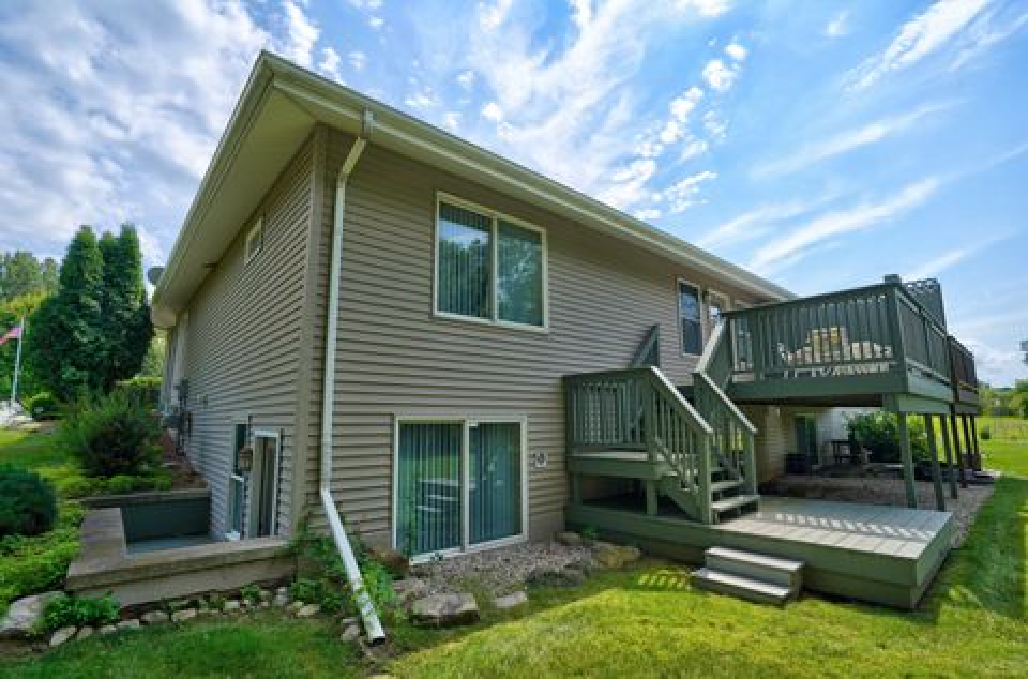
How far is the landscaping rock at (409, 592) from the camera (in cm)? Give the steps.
Edges: (396, 597), (429, 587)
Physical span ≈ 30.3 cm
Span in the image = sqrt((429 - 396)^2 + (597 - 587)^2) = 34 px
Focal length ≈ 470 px
Depth = focal length * physical span / span in the image = 470 * 30.3 / 34 = 418.9 cm
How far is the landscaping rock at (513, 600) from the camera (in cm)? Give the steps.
Edges: (494, 606), (528, 595)
Physical span ≈ 29.8 cm
Span in the image = sqrt((528 - 494)^2 + (606 - 595)^2) = 36 px
Depth = focal length * physical span / span in the image = 470 * 29.8 / 36 = 389.1 cm
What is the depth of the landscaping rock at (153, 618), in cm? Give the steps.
Edges: (140, 619), (169, 615)
Physical span ≈ 21.4 cm
Span in the image = sqrt((169 - 140)^2 + (619 - 615)^2) = 29 px
Depth = focal length * physical span / span in the image = 470 * 21.4 / 29 = 346.8 cm
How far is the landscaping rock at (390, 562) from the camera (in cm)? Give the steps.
Edges: (371, 547), (404, 577)
Physical span ≈ 41.1 cm
Span in the image = sqrt((404 - 371)^2 + (577 - 547)^2) = 45 px
Depth = focal length * physical span / span in the image = 470 * 41.1 / 45 = 429.3 cm
